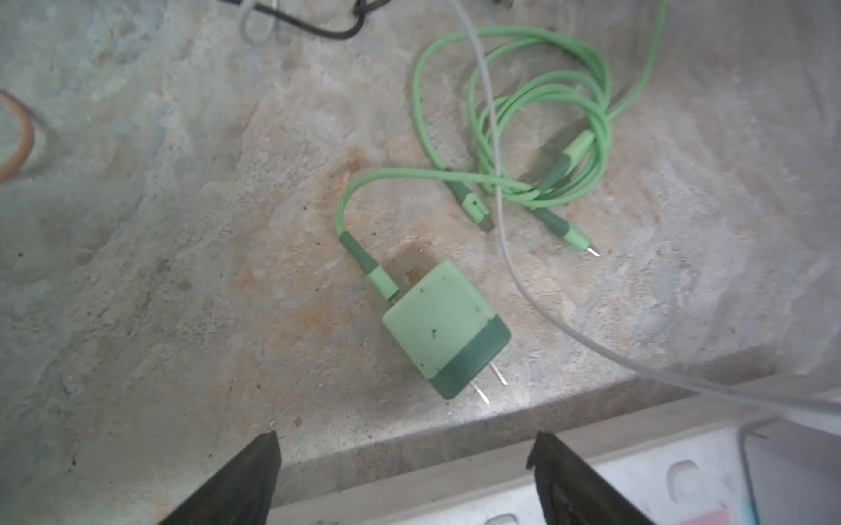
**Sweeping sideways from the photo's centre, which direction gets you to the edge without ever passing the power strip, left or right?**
left

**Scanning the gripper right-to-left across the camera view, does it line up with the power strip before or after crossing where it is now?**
before

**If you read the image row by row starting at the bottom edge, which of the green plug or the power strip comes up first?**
the power strip

